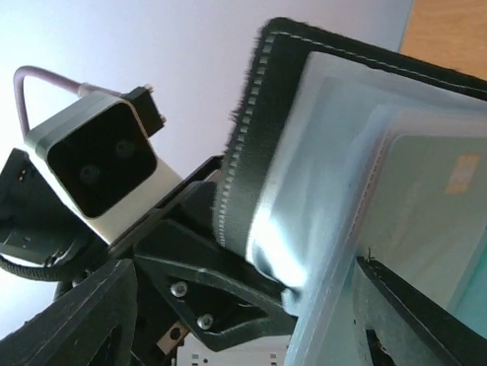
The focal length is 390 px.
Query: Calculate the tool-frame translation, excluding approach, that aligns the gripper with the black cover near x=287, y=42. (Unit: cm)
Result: Move the gripper 1.1 cm to the right and 5.2 cm up.
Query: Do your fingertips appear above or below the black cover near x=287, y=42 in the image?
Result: The fingertips appear below the black cover near x=287, y=42 in the image.
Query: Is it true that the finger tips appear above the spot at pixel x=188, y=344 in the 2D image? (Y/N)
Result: Y.
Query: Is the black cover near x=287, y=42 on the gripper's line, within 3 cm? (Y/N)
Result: N
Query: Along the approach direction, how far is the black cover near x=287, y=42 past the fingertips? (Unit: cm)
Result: Close to 2.9 cm.
